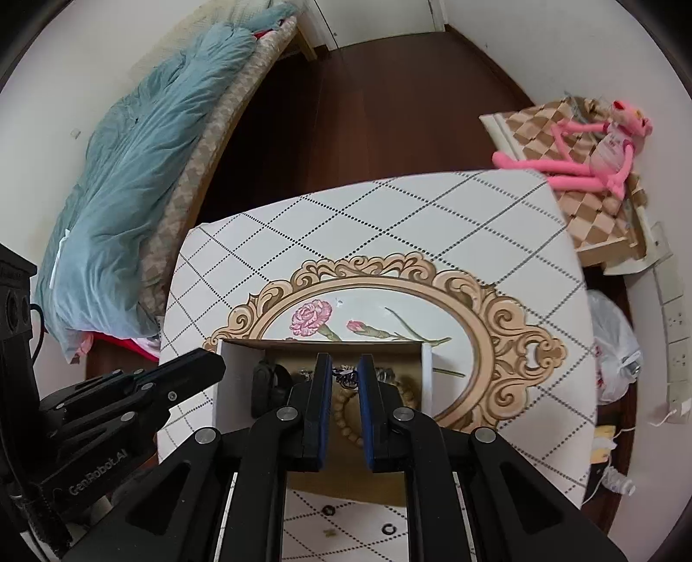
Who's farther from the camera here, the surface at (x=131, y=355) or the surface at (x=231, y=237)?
surface at (x=131, y=355)
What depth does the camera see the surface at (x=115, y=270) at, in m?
0.346
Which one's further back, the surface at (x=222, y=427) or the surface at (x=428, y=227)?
surface at (x=428, y=227)
